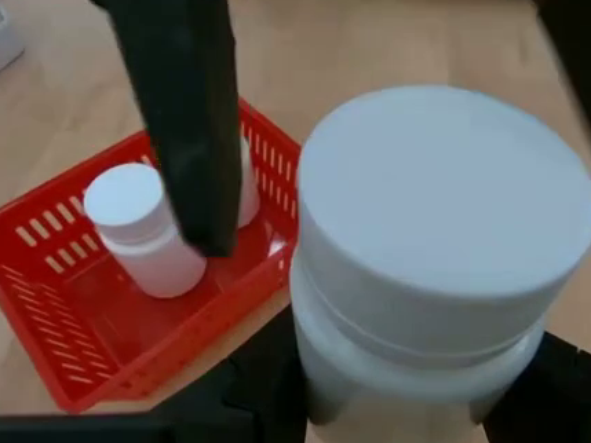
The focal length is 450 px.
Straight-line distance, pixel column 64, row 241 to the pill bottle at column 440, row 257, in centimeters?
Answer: 25.1 cm.
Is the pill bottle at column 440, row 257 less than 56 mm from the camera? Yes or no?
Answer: Yes.
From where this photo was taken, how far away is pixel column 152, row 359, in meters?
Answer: 0.184 m.
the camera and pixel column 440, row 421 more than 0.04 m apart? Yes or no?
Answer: Yes.
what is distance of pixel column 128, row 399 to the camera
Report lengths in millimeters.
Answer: 207 mm.
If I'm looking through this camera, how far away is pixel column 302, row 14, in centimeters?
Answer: 40.9 cm.
